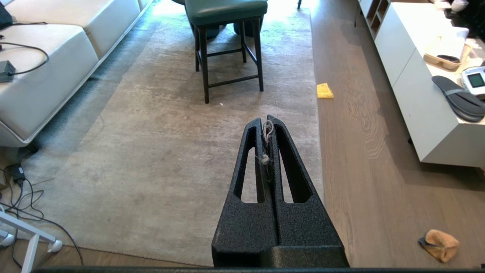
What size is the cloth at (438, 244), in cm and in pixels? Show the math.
True size ≈ 11.6 cm
Opposite edges: (431, 254), (448, 234)
Size in pixels = √((448 - 431)² + (254 - 234)²) = 26 px
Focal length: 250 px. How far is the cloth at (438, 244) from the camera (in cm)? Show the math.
Distance = focal length · true size / size in pixels = 250 · 11.6 / 26 = 111.5 cm
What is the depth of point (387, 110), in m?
1.634
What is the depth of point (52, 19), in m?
1.629
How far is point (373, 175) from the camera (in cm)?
132.4
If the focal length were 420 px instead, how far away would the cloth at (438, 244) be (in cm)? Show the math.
Distance = focal length · true size / size in pixels = 420 · 11.6 / 26 = 187.4 cm
